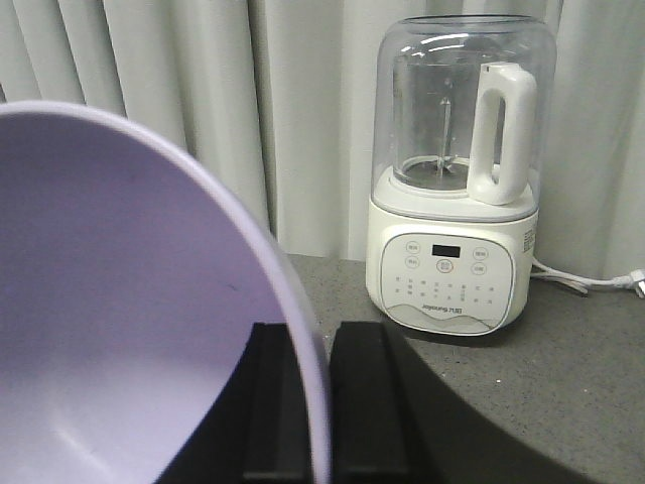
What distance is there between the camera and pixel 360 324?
0.380 feet

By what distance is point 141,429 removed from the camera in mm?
157

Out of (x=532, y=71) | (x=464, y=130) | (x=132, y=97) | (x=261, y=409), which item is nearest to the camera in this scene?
(x=261, y=409)

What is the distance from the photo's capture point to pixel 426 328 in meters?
0.605

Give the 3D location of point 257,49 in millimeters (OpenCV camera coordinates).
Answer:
(-100, -258, 739)

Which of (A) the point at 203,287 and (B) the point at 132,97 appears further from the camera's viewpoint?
(B) the point at 132,97

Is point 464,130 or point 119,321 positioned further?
point 464,130

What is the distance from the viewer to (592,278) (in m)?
0.722

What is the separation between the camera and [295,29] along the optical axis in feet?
2.264

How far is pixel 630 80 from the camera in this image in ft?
2.096

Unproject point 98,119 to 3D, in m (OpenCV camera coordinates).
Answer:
(-0.048, -0.022, 0.106)

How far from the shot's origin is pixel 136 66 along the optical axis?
2.518ft

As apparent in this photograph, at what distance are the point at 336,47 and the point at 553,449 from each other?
22.03 inches

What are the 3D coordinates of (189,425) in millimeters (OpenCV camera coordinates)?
(-42, 63, 157)

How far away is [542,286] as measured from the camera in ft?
2.373

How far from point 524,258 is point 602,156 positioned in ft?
0.700

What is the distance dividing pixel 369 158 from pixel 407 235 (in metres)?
0.201

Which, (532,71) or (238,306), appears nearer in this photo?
(238,306)

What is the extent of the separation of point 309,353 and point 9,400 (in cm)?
11.8

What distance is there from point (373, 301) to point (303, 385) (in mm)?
628

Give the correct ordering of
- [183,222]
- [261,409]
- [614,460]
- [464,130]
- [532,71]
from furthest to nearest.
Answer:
[464,130] → [532,71] → [614,460] → [183,222] → [261,409]

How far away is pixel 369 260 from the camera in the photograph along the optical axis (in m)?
0.627

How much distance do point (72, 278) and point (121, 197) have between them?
37 mm
